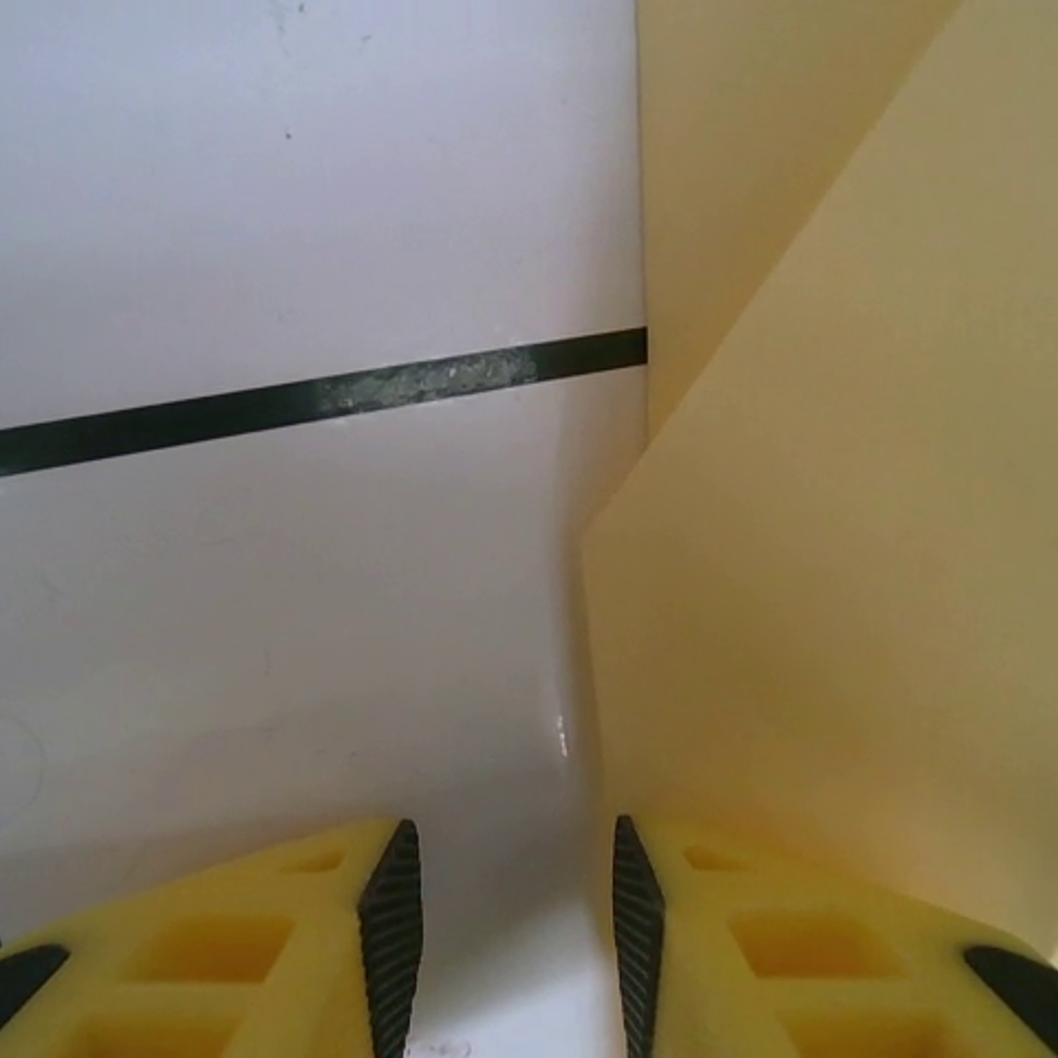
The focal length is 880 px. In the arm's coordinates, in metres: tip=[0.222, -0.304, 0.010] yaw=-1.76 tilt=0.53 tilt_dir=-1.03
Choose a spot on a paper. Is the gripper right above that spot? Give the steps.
Paper: pixel (891, 523)
Where the gripper would land: (501, 836)
Error right in the picture ≈ 0.034 m
Error up in the picture ≈ 0.035 m
Picture right, in the arm's axes = (cos(yaw), sin(yaw)) = (cos(-1.76), sin(-1.76)) = (-0.188, -0.982)
Picture up, in the arm's axes = (-sin(yaw), cos(yaw)) = (0.982, -0.188)
Move = error right · picture right + error up · picture up = 0.034 · (-0.188, -0.982) + 0.035 · (0.982, -0.188) = (0.028, -0.040) m
Goal = tip + move = (0.222, -0.304) + (0.028, -0.040) = (0.250, -0.344) m
Length of the move = √(0.028² + (-0.040)²) = 0.049 m
Lined up (within 0.02 m)? 0.049 ≥ 0.02, so no
